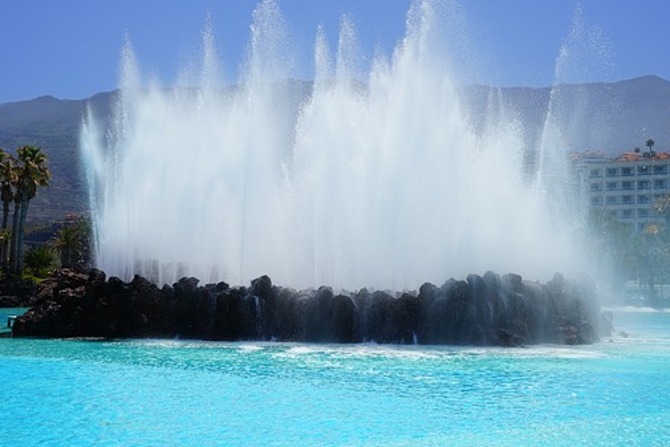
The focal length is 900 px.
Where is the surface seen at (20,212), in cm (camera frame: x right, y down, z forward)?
(-2679, -91, 7698)

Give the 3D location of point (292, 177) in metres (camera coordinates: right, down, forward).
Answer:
(-2.06, -2.26, 43.72)

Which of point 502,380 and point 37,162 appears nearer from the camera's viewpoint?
point 502,380

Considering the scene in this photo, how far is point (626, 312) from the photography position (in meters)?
72.8

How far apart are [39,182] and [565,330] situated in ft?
183

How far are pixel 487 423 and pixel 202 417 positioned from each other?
6.00 meters

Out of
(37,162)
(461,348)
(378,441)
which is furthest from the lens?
(37,162)

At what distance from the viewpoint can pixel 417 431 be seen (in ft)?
58.3

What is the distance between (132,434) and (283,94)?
3208 centimetres

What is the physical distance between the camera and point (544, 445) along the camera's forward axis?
16501 millimetres

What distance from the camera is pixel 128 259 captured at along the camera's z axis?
4863 cm

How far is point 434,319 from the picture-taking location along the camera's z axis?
113 feet

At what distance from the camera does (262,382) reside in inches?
956

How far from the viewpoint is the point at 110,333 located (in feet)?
124

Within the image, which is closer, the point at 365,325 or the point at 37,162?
the point at 365,325

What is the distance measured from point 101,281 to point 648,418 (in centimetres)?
2565

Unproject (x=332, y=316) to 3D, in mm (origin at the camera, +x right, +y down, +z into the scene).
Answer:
(-102, 3640, 35295)

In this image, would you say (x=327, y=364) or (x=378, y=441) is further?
(x=327, y=364)

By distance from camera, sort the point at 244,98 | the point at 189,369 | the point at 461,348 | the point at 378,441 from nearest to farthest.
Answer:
the point at 378,441 → the point at 189,369 → the point at 461,348 → the point at 244,98

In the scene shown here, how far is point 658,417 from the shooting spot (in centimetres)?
1917

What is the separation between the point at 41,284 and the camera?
148ft

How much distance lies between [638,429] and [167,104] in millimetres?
36452

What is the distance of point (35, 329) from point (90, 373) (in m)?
14.1
